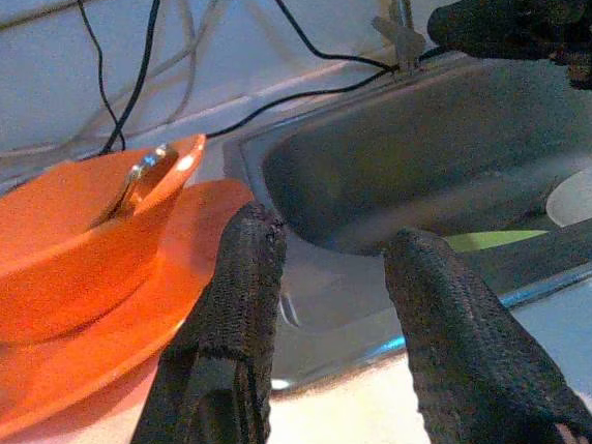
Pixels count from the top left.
Input: Where along the depth axis is the spot at pixel (498, 341), counting from the camera? Answer in a sentence.
Output: The photo places the spot at pixel (498, 341) at a depth of 63 mm.
Input: The spot at pixel (46, 175) is how far from the camera? Answer in a sentence.
Output: The spot at pixel (46, 175) has a depth from the camera of 321 mm.
Input: whats closer to the camera the spot at pixel (320, 331) or the spot at pixel (5, 38)
Answer in a sentence.
Output: Depth-wise, of the spot at pixel (320, 331) and the spot at pixel (5, 38), the nearer is the spot at pixel (320, 331).
Input: Where along the depth axis is the spot at pixel (231, 160), counting from the camera? Answer in a sentence.
Output: The photo places the spot at pixel (231, 160) at a depth of 454 mm.
Input: distance between the spot at pixel (5, 38) and the spot at pixel (418, 169)? Answer in a sentence.
Output: The distance from the spot at pixel (5, 38) to the spot at pixel (418, 169) is 522 mm.
Input: How far does the spot at pixel (360, 367) sit from the spot at pixel (231, 160)? Reply in plain English.
Output: Straight-line distance, the spot at pixel (231, 160) to the spot at pixel (360, 367): 338 mm.
Input: How far is the spot at pixel (498, 341) to the spot at pixel (320, 331)? Answer in a sentence.
Output: The 3D distance between the spot at pixel (498, 341) and the spot at pixel (320, 331) comes to 112 mm.
Input: Compare the depth of the spot at pixel (418, 169) and the spot at pixel (360, 367). Which is farther? Answer in a sentence.
Output: As for the spot at pixel (418, 169) and the spot at pixel (360, 367), the farther away is the spot at pixel (418, 169).
